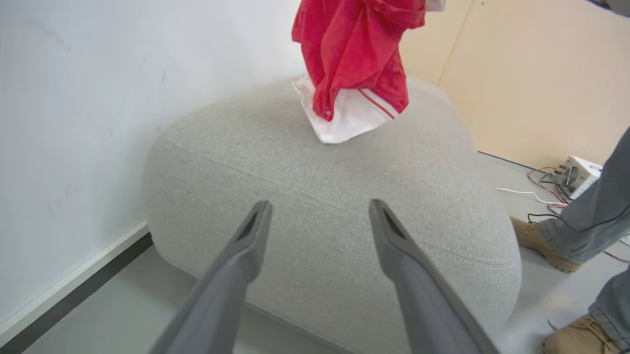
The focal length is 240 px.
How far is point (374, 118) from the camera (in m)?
0.34
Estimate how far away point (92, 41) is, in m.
0.32
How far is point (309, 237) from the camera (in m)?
0.28
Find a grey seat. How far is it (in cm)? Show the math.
Position in the image: (275, 148)
Edges: (146, 217), (509, 219)
Size in pixels = sqrt((509 - 146)^2 + (219 - 217)^2) = 363 px
True size ≈ 52.4 cm
Depth = focal length * true size / size in pixels = 240 * 52.4 / 363 = 34.6 cm
